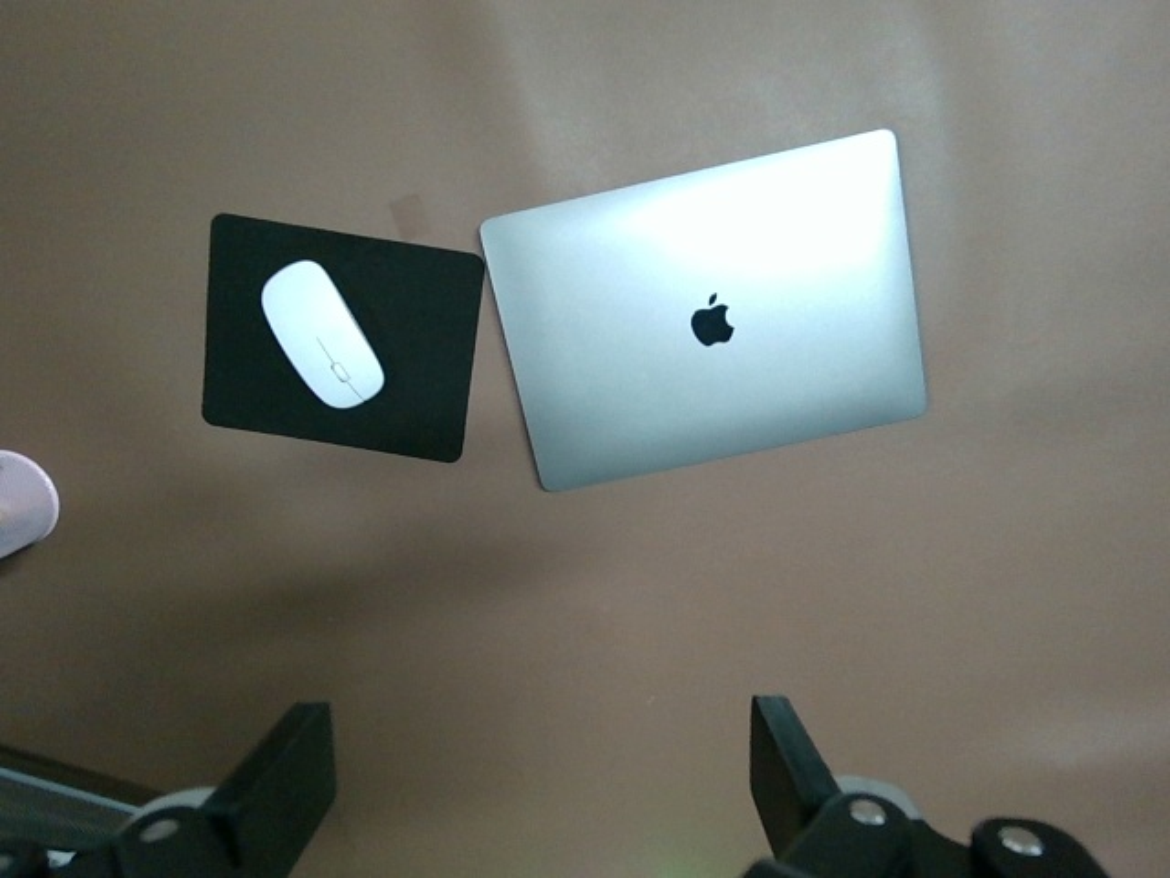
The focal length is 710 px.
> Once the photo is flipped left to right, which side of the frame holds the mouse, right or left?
right
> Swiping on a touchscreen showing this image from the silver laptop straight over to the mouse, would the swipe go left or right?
left
